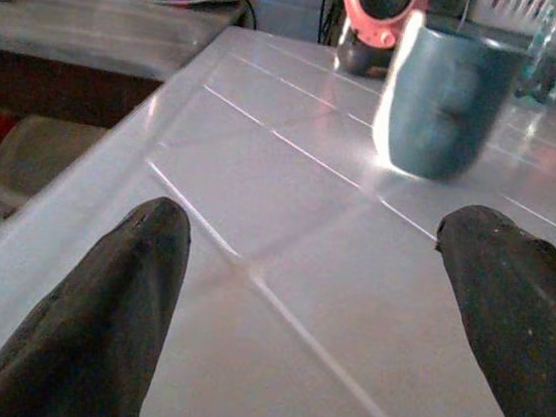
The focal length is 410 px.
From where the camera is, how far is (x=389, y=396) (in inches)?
5.22

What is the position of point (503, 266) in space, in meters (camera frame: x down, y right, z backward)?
(0.011, 0.041, -0.074)

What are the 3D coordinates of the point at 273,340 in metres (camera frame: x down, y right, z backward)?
(0.046, -0.001, -0.144)

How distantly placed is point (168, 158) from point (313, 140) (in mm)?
118

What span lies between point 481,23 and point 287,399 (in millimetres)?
729

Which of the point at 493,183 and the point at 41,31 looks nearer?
the point at 493,183

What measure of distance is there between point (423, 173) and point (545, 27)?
473mm

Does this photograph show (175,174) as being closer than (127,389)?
No

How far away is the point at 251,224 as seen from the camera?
20.3cm

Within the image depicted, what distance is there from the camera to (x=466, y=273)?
0.293 feet

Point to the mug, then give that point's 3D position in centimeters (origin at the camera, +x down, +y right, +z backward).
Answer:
(445, 103), at (-6.8, 10.9, -26.1)

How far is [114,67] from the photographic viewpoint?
1.384ft

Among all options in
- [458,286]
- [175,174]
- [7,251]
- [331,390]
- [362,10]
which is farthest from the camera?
[362,10]

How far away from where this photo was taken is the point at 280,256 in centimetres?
18.7

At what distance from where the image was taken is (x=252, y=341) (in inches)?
5.59

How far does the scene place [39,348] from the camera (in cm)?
5.7

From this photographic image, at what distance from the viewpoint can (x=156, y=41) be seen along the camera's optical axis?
51.5cm

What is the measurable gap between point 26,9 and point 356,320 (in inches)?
22.49
